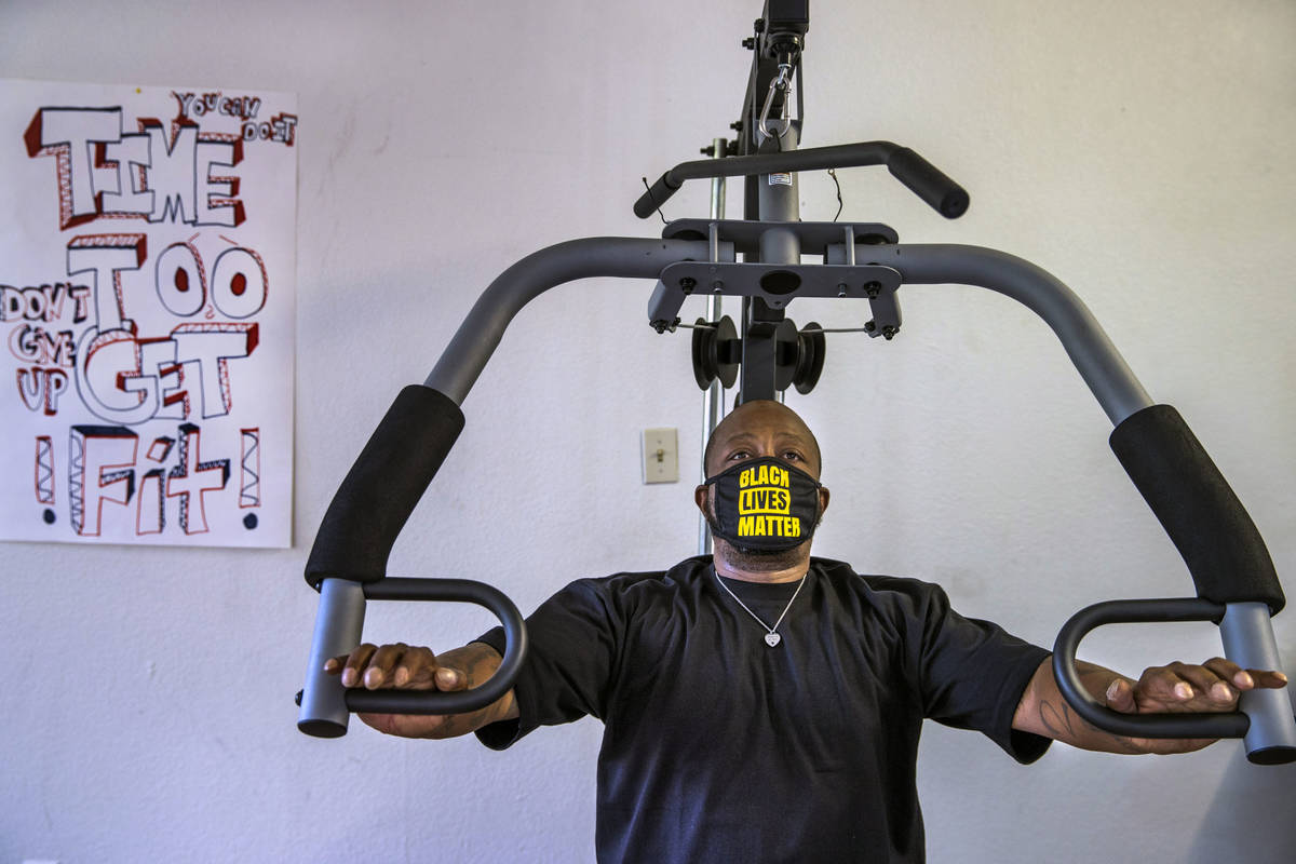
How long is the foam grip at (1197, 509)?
0.27 meters

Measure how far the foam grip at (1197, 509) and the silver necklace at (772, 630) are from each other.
0.63 meters

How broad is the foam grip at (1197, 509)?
0.08 meters

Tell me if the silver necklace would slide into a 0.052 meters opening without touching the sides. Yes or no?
No

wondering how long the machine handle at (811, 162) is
0.39 meters

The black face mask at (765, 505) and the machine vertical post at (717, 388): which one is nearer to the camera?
The black face mask

